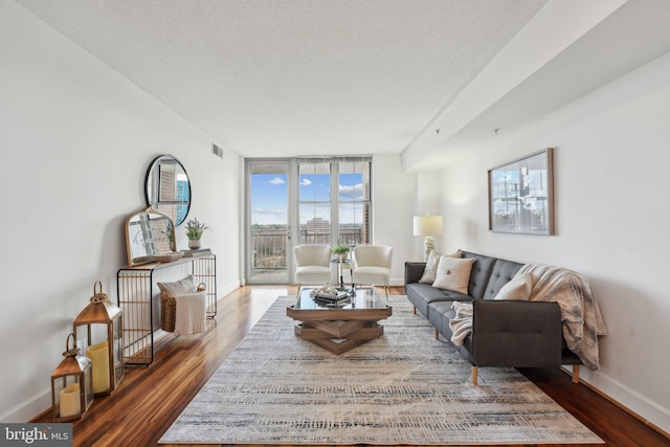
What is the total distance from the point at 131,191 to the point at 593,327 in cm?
401

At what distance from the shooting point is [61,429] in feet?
5.82

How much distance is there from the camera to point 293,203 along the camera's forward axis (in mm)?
6168

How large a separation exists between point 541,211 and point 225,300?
4.48 metres

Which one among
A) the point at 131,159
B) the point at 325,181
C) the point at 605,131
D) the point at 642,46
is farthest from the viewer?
the point at 325,181

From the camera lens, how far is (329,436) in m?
1.70

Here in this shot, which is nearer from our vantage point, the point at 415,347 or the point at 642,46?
the point at 642,46

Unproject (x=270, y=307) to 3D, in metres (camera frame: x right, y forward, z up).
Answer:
(-0.95, 4.39, -1.24)

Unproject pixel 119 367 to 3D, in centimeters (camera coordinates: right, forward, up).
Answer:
(-169, 233, -113)

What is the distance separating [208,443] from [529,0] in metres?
3.17

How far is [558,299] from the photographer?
219cm

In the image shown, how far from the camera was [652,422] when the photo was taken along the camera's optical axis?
1.78 meters

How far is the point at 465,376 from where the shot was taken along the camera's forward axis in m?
2.35

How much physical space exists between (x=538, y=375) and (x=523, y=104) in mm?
2210

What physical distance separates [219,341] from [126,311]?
0.93 m

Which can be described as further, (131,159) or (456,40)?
(131,159)

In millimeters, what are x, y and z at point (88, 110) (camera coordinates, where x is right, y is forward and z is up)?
(-1962, 2363, 900)

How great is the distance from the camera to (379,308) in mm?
2934

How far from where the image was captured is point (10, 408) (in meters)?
1.78

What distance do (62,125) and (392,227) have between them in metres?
4.95

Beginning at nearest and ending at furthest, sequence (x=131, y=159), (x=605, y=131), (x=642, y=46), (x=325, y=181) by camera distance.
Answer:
1. (x=642, y=46)
2. (x=605, y=131)
3. (x=131, y=159)
4. (x=325, y=181)

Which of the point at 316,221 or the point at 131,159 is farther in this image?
the point at 316,221

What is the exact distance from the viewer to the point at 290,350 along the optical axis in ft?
9.41
